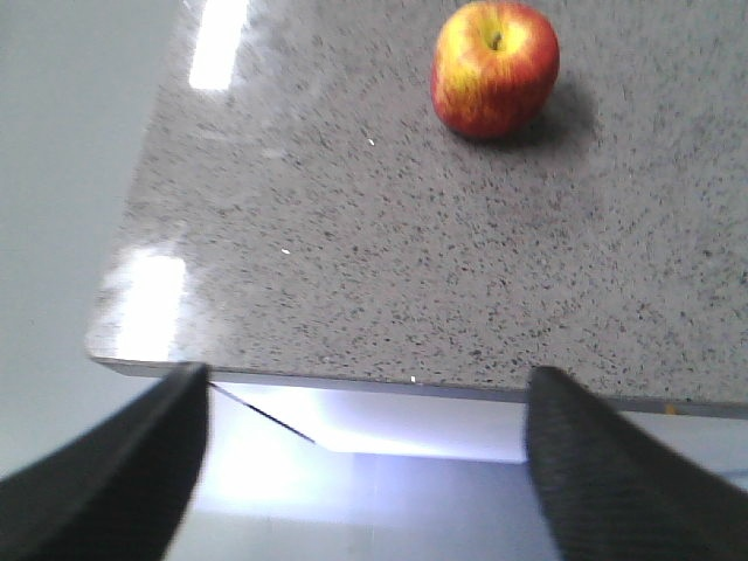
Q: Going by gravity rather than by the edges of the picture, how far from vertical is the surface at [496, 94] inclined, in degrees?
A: 14
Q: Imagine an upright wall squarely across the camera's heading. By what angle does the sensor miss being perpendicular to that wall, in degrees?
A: 21
